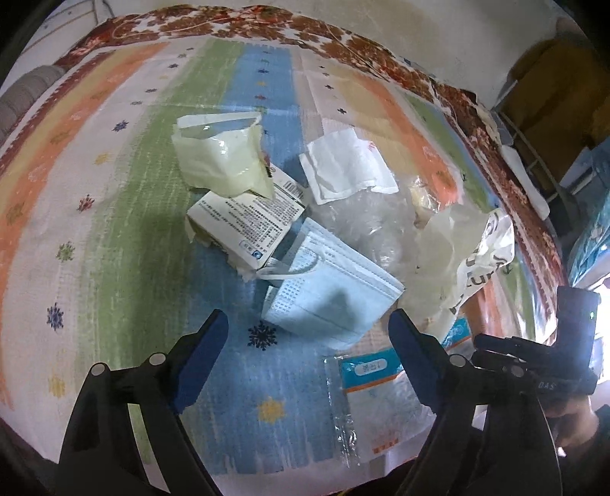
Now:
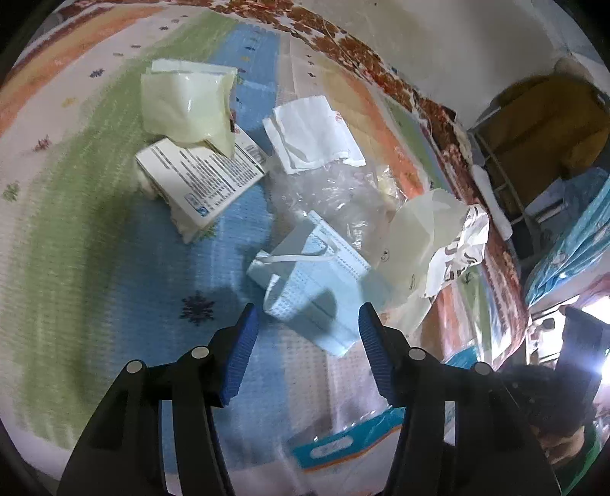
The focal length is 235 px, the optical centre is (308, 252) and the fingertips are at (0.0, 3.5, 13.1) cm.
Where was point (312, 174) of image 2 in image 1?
[347, 203]
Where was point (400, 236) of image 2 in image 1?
[429, 250]
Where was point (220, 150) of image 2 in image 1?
[261, 194]
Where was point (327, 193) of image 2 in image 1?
[359, 220]
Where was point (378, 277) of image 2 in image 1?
[412, 290]
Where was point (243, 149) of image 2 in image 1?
[282, 187]
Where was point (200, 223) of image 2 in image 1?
[256, 265]
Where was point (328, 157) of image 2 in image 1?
[355, 186]
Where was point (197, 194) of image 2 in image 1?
[249, 239]
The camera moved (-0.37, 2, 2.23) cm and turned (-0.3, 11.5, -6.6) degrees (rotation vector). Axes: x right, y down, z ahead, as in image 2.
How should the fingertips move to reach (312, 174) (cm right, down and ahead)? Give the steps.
Same point in image 1: (347, 203)
Lens distortion: small
Without the rotation = (347, 203) rotated by (0.3, -11.5, 6.6) degrees = (305, 205)
Parallax in y = 205 − 174 = 31 px
Pixels from centre = 205 − 252 = -47 px
Depth = (focal length × move down − pixels from centre × move ahead) ÷ parallax = (235 × 2 − (-47) × 2.23) ÷ 31 = (470 − (-104.81)) ÷ 31 = 574.81 ÷ 31 = 18.5 cm
Right of the camera ≈ 0.4 cm
Down from the camera ≈ -6.4 cm
From the fingertips = (right, down, depth) − fingertips = (0.4, -6.4, 18.5) − (0.0, 3.5, 13.1) = (0.4, -9.9, 5.4) cm
Between the fingers? no
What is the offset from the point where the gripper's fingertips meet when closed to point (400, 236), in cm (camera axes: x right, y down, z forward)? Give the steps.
Same point in image 1: (429, 250)
Lens distortion: too large to triangulate
Estimated depth ≈ 15.3 cm
Right of the camera ≈ 6.4 cm
Down from the camera ≈ -1.1 cm
From the fingertips = (right, down, depth) − fingertips = (6.4, -1.1, 15.3) − (0.0, 3.5, 13.1) = (6.4, -4.6, 2.2) cm
Between the fingers? no
